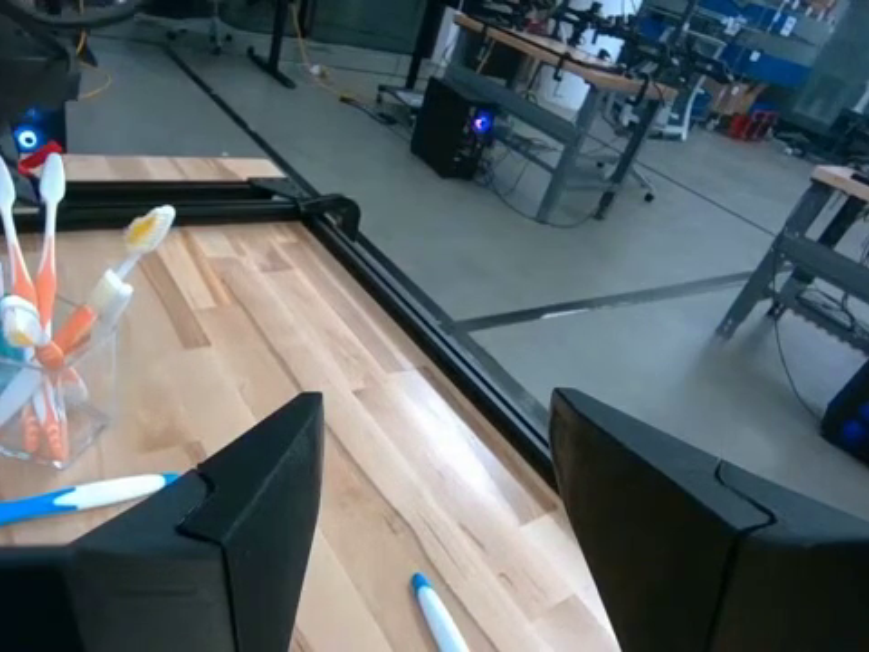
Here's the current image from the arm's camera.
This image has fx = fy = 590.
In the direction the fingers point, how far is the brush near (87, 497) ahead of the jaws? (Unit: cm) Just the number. 18.6
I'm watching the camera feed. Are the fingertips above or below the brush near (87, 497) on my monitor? above
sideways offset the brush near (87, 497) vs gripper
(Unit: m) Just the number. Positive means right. -0.188
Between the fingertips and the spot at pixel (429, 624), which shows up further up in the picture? the fingertips
